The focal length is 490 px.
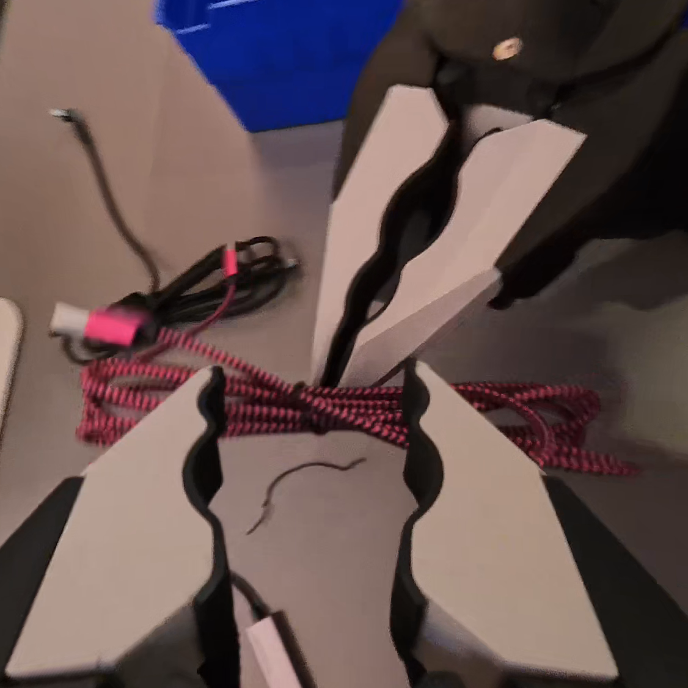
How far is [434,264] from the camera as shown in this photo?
15.1 cm

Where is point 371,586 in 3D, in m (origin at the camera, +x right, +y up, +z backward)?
(0.015, -0.143, -0.269)

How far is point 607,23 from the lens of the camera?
149 mm

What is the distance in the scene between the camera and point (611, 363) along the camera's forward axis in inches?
11.23

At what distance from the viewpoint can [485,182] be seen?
152 millimetres

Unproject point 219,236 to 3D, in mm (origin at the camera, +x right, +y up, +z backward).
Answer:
(-94, 74, -372)

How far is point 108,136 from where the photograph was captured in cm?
42.9

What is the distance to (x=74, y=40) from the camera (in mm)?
474

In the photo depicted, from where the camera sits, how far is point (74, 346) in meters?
0.371

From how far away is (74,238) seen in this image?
0.404 meters

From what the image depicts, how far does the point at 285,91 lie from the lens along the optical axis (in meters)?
0.351
